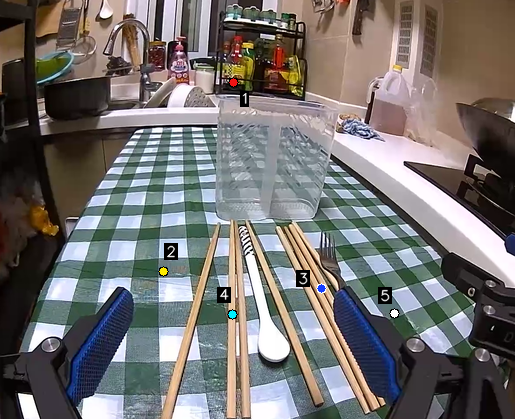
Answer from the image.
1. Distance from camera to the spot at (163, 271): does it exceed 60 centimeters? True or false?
False.
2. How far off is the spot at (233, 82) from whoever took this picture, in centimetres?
107.7 centimeters.
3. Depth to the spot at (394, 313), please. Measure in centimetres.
23.0 centimeters.
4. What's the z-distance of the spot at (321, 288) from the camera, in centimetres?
25.3 centimeters.
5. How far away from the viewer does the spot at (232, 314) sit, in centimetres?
21.0 centimeters.
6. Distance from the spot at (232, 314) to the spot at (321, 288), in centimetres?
9.5 centimeters.
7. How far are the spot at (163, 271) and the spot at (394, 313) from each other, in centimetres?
23.3 centimeters.
